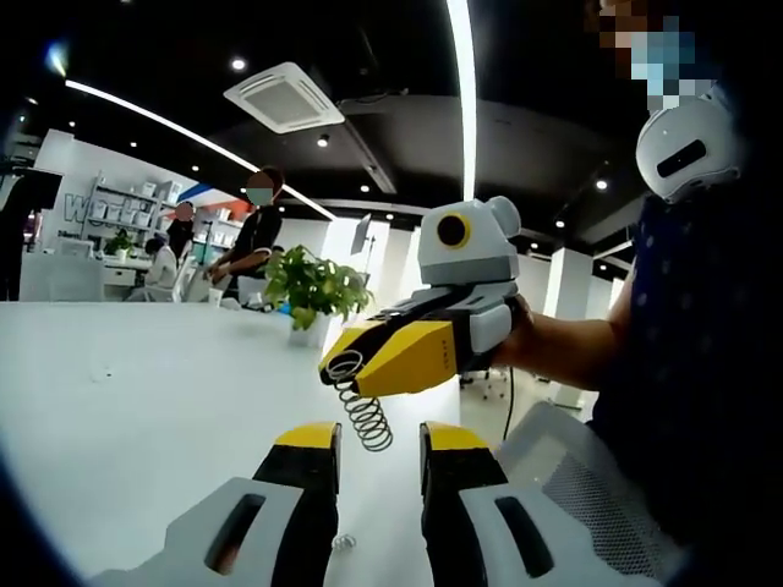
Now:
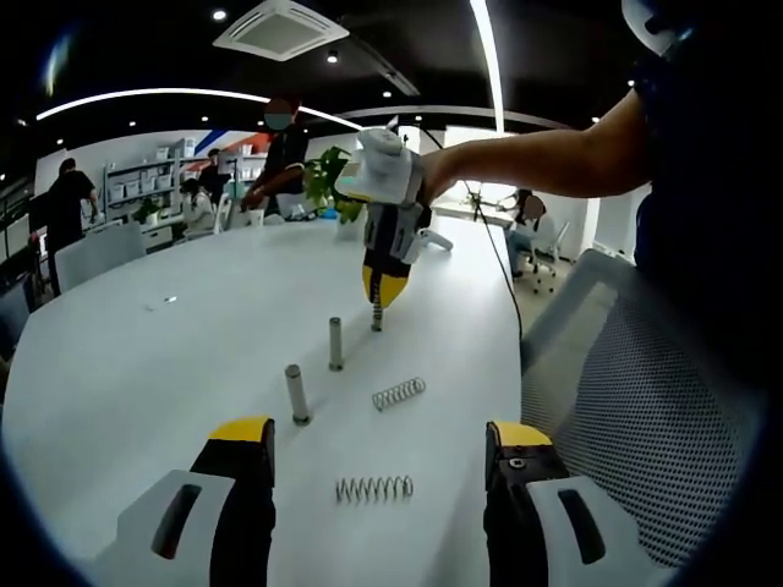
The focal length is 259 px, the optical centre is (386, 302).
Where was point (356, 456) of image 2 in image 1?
out of view
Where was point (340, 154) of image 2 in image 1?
[305, 255]
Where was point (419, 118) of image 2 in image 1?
[390, 216]
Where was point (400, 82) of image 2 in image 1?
[380, 178]
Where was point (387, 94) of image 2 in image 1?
[365, 188]
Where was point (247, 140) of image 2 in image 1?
[227, 204]
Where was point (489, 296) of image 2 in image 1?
hidden
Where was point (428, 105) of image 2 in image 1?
[401, 205]
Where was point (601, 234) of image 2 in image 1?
hidden
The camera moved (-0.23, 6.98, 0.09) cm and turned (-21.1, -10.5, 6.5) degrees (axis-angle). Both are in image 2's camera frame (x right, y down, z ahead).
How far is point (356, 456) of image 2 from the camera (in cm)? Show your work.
In image 1: out of view, so can't triangulate
Estimated depth: about 17.4 cm
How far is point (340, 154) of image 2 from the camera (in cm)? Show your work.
In image 1: (305, 255)
Lens distortion: too large to triangulate
Estimated depth: about 77.6 cm
